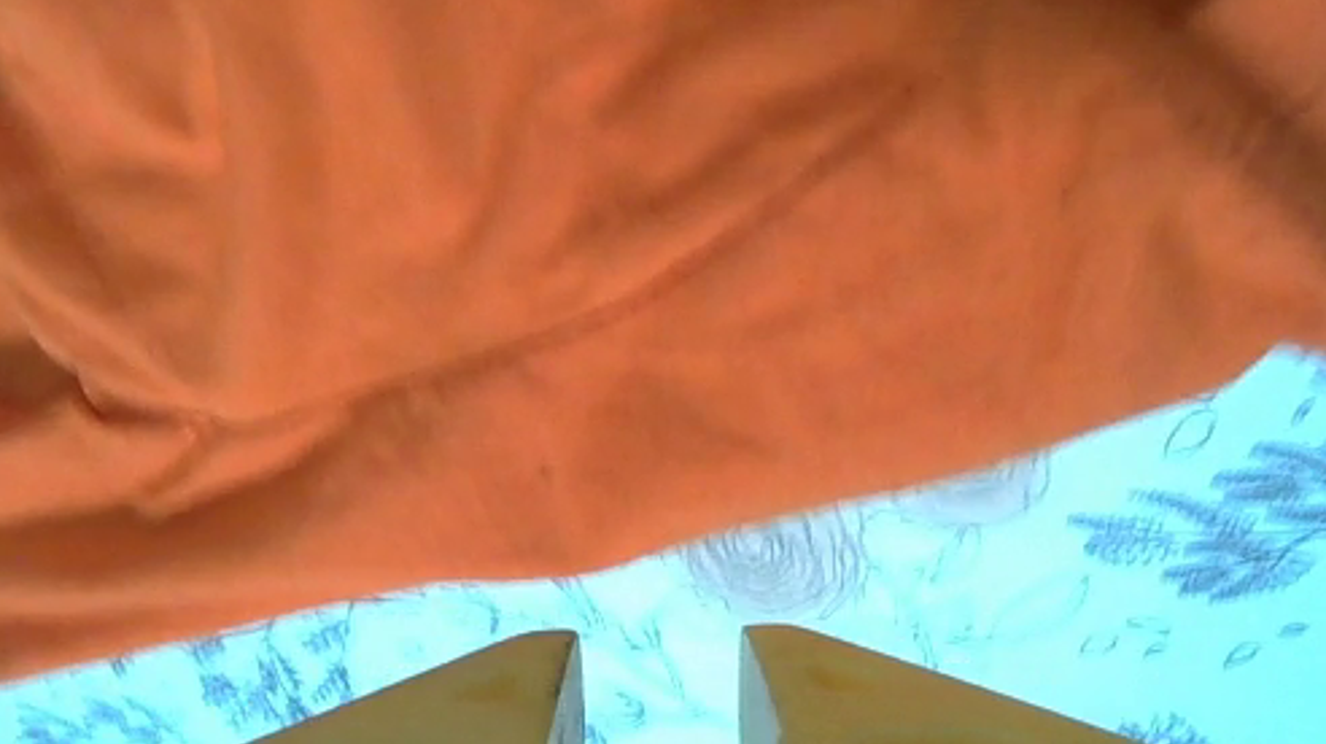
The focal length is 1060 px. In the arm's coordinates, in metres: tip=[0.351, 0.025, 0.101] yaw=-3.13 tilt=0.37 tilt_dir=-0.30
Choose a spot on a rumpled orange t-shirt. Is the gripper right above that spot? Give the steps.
Rumpled orange t-shirt: pixel (534, 87)
Spot straight below the gripper: (825, 355)
Error right in the image ≈ -0.051 m
Error up in the image ≈ 0.038 m
Image right, in the arm's axes = (cos(yaw), sin(yaw)) = (cos(-3.13), sin(-3.13)) = (-1.000, -0.012)
Image up, in the arm's axes = (-sin(yaw), cos(yaw)) = (0.012, -1.000)
Move = error right × image right + error up × image up = -0.051 × (-1.000, -0.012) + 0.038 × (0.012, -1.000) = (0.051, -0.037) m
Target = tip + move = (0.351, 0.025) + (0.051, -0.037) = (0.402, -0.012) m
Distance to move = √(0.051² + (-0.037)²) = 0.063 m
Lined up (within 0.02 m)? 0.063 ≥ 0.02, so no
